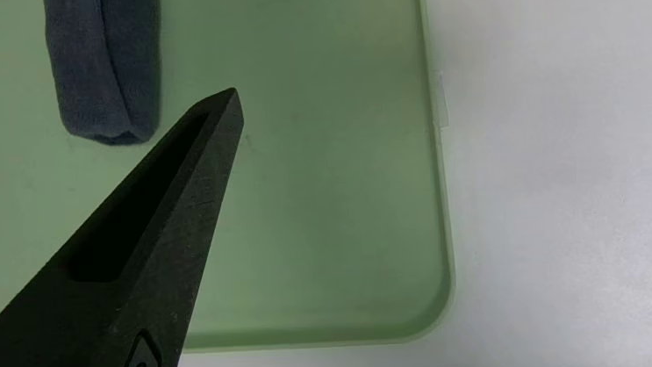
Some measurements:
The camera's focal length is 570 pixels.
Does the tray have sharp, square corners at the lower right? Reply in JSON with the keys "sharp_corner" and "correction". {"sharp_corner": false, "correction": "The tray's lower right corner is rounded."}
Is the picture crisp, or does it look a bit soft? It looks a bit soft, with little fine detail on the surfaces.
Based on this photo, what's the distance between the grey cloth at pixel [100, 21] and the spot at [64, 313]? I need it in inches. 10.1 inches
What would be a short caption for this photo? Gripper over a green tray
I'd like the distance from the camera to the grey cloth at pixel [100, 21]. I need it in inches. 11.7 inches
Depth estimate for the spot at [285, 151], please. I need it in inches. 12.8 inches
